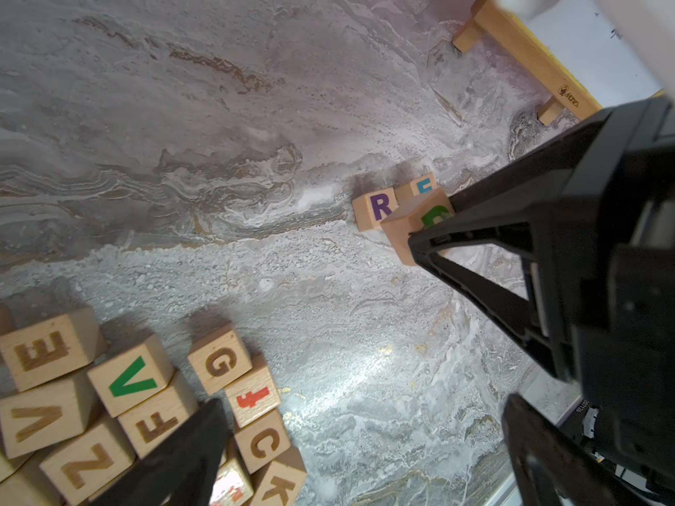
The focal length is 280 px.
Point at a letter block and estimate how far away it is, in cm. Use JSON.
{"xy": [49, 348], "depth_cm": 15.3}
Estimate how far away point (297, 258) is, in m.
0.241
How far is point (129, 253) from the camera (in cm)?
19.3
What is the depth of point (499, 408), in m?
0.333
